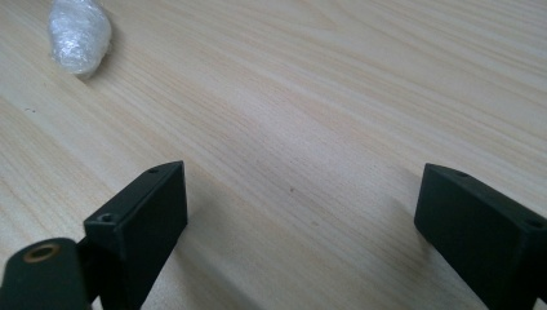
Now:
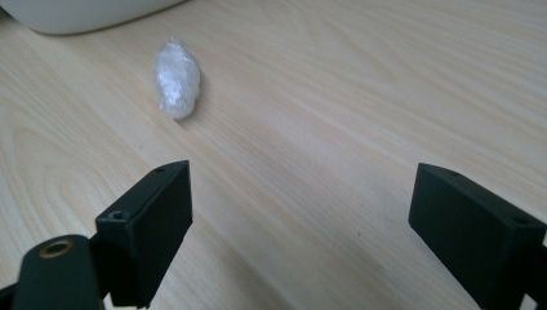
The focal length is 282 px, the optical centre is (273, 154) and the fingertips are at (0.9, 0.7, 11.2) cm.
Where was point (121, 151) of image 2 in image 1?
[8, 116]
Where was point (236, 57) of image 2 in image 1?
[158, 10]
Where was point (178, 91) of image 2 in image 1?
[76, 39]
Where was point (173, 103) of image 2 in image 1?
[68, 54]
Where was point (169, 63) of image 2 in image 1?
[66, 10]
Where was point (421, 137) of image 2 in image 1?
[369, 86]
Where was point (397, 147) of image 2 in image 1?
[344, 98]
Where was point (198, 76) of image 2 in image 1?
[107, 29]
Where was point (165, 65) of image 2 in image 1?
[61, 11]
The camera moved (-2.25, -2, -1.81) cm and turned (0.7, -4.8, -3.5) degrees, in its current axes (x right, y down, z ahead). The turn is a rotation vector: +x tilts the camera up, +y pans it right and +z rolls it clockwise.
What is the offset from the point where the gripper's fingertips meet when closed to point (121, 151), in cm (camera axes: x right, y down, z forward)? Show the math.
Same point in image 1: (8, 116)
Lens distortion: small
Without the rotation = (8, 116) rotated by (-0.7, 4.8, 3.5) degrees = (52, 108)
Parallax in x = 52 - 121 = -69 px
Pixels from centre = 52 - 273 = -221 px
Depth = (focal length * move right - pixels from centre * move ahead) / parallax = (282 * (-2.25) - (-221) * (-1.81)) / (-69) = (-634.5 - 400.01) / (-69) = -1034.51 / (-69) = 15.0 cm
Right of the camera = (x - centre x) * depth / focal length = (121 - 273) * 15.0 / 282 = -8.1 cm
Down from the camera = (y - centre y) * depth / focal length = (151 - 154) * 15.0 / 282 = -0.2 cm
Offset = (right, down, depth) - fingertips = (-8.1, -0.2, 15.0) - (0.9, 0.7, 11.2) = (-9.0, -0.9, 3.8) cm
Would closing now pinch that exact spot? no
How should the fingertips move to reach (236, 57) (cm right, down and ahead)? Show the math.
Same point in image 1: (158, 10)
Lens distortion: small
Without the rotation = (158, 10) rotated by (-0.7, 4.8, 3.5) degrees = (194, 13)
Parallax in y = 13 - 57 = -44 px
Pixels from centre = 13 - 154 = -141 px
Depth = (focal length * move down - pixels from centre * move ahead) / parallax = (282 * (-2) - (-141) * (-1.81)) / (-44) = (-564 - 255.21) / (-44) = -819.21 / (-44) = 18.6 cm
Right of the camera = (x - centre x) * depth / focal length = (236 - 273) * 18.6 / 282 = -2.4 cm
Down from the camera = (y - centre y) * depth / focal length = (57 - 154) * 18.6 / 282 = -6.4 cm
Offset = (right, down, depth) - fingertips = (-2.4, -6.4, 18.6) - (0.9, 0.7, 11.2) = (-3.3, -7.1, 7.4) cm
Would closing now pinch that exact spot? no
